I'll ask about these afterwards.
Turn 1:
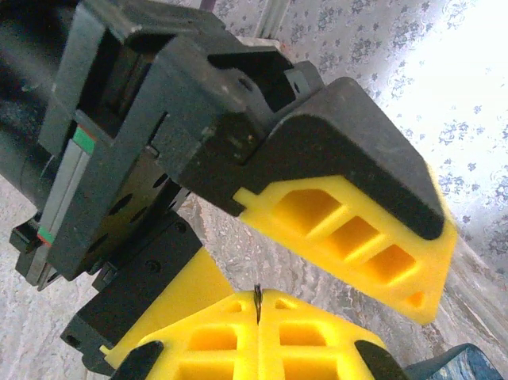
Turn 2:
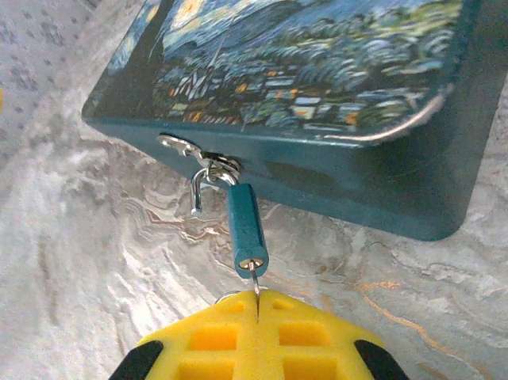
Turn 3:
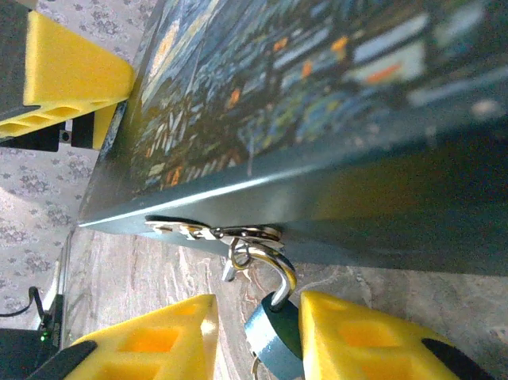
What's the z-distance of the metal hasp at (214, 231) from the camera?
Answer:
7.1 centimetres
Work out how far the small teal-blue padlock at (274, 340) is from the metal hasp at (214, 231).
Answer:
4.1 centimetres
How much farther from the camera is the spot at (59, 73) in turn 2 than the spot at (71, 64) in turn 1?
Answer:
52.4 centimetres
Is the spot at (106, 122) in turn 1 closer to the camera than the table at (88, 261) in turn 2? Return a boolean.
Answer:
true
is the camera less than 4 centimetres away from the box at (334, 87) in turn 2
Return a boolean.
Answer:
false
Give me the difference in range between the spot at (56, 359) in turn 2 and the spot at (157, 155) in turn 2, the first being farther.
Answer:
5.2 centimetres
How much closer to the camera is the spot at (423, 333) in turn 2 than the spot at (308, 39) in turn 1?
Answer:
58.6 centimetres
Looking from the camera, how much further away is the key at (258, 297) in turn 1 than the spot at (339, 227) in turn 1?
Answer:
2.0 centimetres
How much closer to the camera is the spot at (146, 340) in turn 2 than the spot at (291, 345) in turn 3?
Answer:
2.1 centimetres
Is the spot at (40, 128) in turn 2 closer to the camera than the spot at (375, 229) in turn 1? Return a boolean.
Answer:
false
